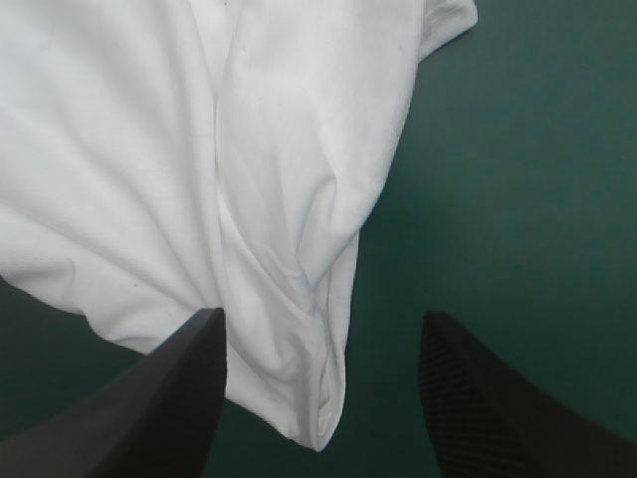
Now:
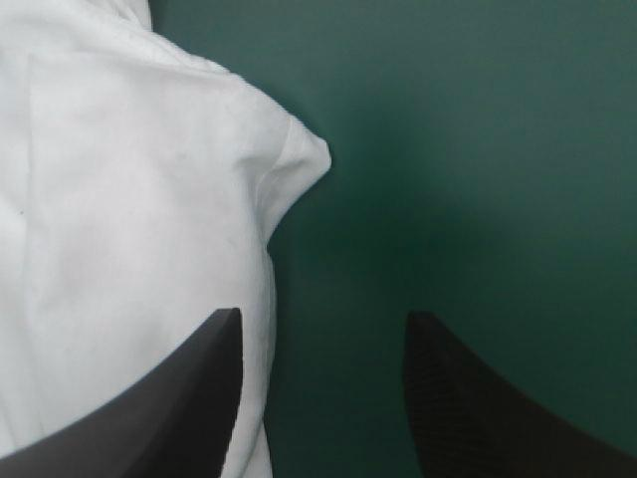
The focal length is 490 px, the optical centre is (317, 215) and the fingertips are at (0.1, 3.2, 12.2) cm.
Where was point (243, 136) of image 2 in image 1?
out of view
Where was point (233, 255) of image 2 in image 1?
[399, 60]
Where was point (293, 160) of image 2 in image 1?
[455, 5]
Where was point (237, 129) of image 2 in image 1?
out of view
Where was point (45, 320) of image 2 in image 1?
[247, 72]
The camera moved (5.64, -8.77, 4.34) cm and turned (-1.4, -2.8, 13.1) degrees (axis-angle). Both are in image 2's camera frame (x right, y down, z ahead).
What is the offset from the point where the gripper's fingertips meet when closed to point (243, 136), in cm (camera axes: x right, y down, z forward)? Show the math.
In image 1: out of view, so can't triangulate
Estimated depth ≈ 15.7 cm
Right of the camera = (x - centre x) * depth / focal length = (243 - 317) * 15.7 / 490 = -2.4 cm
Down from the camera = (y - centre y) * depth / focal length = (136 - 215) * 15.7 / 490 = -2.5 cm
Offset = (right, down, depth) - fingertips = (-2.4, -2.5, 15.7) - (0.1, 3.2, 12.2) = (-2.5, -5.7, 3.5) cm
Would the fingertips close on that exact spot? no
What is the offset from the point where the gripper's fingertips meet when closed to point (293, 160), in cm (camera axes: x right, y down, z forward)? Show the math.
In image 1: (455, 5)
Lens distortion: small
Corrected for the turn = (455, 5) rotated by (1.4, 2.8, -13.1) degrees = (429, -41)
Shift in y = -41 - 160 = -201 px
Pixels from centre = -41 - 215 = -256 px
Depth = (focal length * move down - pixels from centre * move ahead) / shift = (490 * (-8.77) - (-256) * 4.34) / (-201) = (-4297.3 - (-1111.04)) / (-201) = -3186.26 / (-201) = 15.9 cm
Right of the camera = (x - centre x) * depth / focal length = (293 - 317) * 15.9 / 490 = -0.8 cm
Down from the camera = (y - centre y) * depth / focal length = (160 - 215) * 15.9 / 490 = -1.8 cm
Offset = (right, down, depth) - fingertips = (-0.8, -1.8, 15.9) - (0.1, 3.2, 12.2) = (-0.9, -5.0, 3.7) cm
Would the fingertips close on that exact spot? no
